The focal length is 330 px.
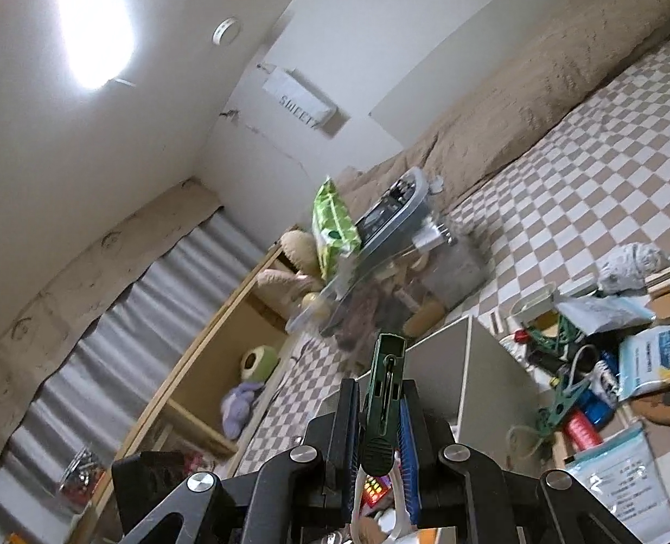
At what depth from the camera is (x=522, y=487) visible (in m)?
0.057

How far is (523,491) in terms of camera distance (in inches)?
2.20

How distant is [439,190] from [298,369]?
0.712m

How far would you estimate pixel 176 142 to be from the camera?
4.183ft

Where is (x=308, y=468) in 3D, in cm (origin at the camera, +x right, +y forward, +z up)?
(-0.7, 6.8, -4.5)

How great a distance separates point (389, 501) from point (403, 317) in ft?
1.219

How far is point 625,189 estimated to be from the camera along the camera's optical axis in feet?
1.101

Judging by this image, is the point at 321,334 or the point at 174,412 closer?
the point at 321,334

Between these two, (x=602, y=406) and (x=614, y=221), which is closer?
(x=602, y=406)

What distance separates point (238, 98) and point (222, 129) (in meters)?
0.186

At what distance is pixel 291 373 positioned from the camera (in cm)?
104.2

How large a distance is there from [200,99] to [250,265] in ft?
2.746

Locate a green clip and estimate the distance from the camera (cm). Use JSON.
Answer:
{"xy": [384, 397], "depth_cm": 10.3}

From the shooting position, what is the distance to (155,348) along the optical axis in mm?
1143

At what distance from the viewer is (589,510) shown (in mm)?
40

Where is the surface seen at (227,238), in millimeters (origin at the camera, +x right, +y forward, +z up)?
(-548, 1643, 178)

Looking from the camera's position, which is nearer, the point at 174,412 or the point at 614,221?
the point at 614,221

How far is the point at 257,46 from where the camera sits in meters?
1.159
